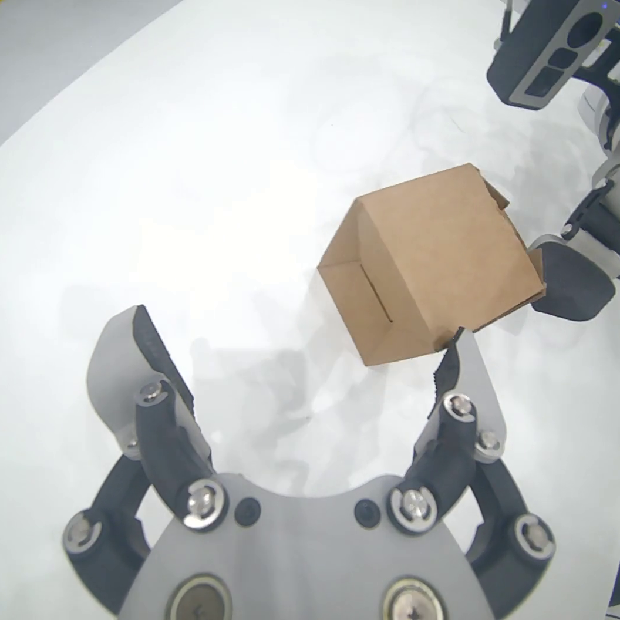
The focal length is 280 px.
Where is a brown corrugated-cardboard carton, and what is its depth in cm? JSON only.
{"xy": [429, 257], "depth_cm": 13.0}
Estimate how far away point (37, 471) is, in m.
0.139
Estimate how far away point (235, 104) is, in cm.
22.6
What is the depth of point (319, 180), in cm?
22.5
